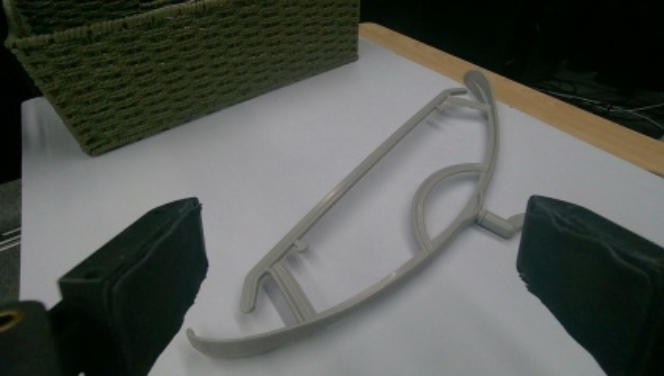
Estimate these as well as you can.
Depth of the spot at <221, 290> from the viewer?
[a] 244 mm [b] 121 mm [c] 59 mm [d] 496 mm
a
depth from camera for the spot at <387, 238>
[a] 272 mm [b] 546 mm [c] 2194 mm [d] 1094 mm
a
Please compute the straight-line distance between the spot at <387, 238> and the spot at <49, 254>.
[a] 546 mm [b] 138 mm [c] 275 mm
c
